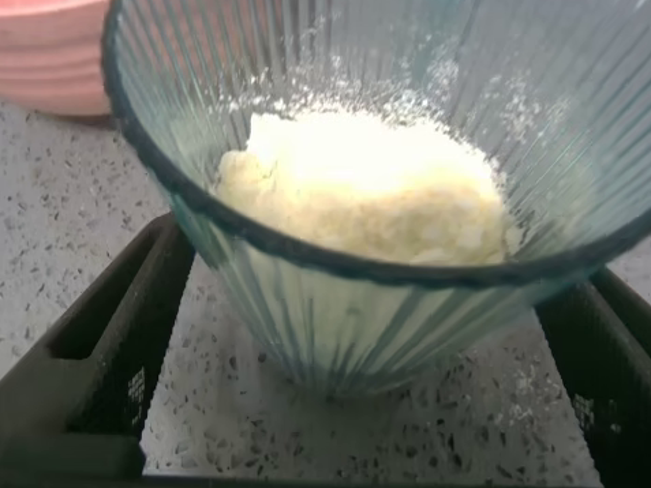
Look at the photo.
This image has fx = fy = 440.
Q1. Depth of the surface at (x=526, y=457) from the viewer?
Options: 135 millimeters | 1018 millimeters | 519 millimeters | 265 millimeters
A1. 135 millimeters

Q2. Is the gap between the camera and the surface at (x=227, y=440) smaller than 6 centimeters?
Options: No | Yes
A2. No

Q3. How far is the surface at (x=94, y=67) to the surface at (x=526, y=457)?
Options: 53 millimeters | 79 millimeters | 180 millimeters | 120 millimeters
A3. 180 millimeters

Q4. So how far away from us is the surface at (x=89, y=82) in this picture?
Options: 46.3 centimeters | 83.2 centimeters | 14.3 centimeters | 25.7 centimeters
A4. 14.3 centimeters

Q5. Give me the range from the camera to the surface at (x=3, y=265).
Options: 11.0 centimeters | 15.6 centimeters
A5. 15.6 centimeters

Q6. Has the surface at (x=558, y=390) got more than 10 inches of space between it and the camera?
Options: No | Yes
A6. No

